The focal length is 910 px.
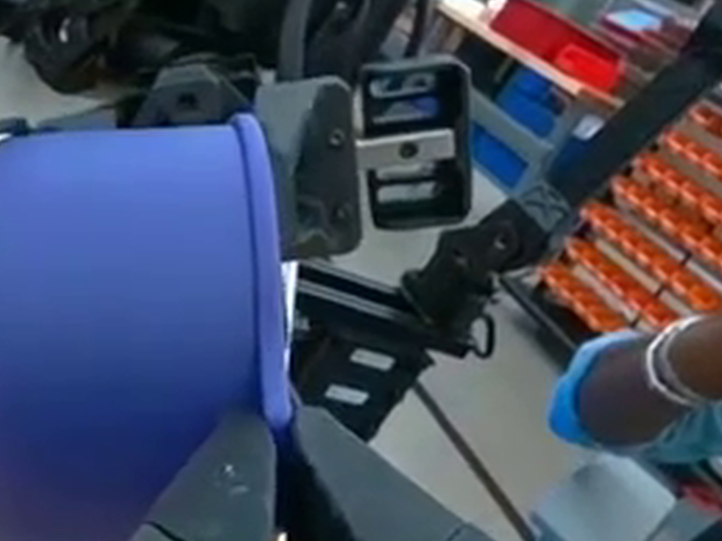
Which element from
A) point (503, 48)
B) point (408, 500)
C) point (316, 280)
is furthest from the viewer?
point (503, 48)

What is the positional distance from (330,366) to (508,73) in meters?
3.966

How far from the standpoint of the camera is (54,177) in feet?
0.380

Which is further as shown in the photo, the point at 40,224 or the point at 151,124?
the point at 151,124

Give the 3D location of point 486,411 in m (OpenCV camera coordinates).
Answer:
(0.402, 0.476, 3.158)

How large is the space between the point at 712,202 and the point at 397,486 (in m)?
4.076

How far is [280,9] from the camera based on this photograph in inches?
14.30

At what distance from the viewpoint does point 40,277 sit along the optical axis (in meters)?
0.107

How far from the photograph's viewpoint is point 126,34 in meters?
0.373

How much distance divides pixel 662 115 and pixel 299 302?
0.321 m

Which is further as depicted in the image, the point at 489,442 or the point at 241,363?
the point at 489,442

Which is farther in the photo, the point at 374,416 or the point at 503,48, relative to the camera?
the point at 503,48

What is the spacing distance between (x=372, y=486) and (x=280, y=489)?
12mm

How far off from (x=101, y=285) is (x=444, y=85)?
8.60 inches

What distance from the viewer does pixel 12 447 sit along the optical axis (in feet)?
0.340

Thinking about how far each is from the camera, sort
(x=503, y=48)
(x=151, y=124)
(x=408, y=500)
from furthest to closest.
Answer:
(x=503, y=48), (x=151, y=124), (x=408, y=500)

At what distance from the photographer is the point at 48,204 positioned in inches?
4.43

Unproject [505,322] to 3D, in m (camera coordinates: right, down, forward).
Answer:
(0.611, 0.232, 4.176)

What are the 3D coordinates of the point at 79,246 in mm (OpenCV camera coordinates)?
(-35, -3, 109)

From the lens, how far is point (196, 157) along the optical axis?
0.118m

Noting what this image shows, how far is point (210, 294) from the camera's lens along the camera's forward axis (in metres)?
0.108

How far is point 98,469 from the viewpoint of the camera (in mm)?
105

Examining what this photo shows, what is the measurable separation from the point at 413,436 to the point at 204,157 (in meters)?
2.642
